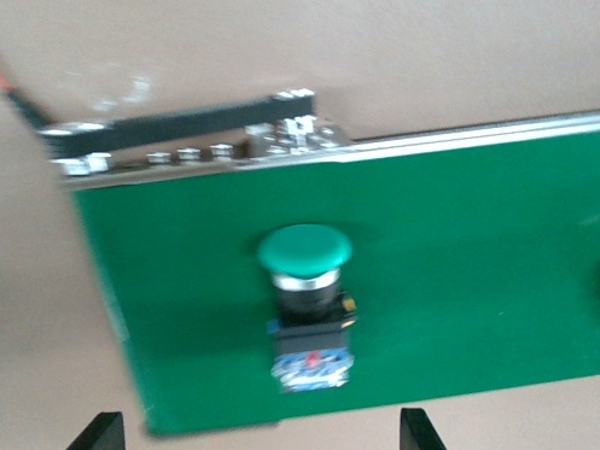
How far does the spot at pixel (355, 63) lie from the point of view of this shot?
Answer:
26.3 cm
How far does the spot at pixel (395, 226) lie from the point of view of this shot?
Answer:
22.5 cm
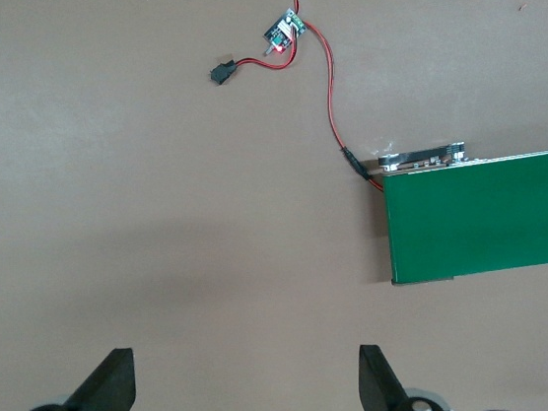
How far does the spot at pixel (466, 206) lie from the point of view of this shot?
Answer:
49.6 cm
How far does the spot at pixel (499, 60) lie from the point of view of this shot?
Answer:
53.2 cm
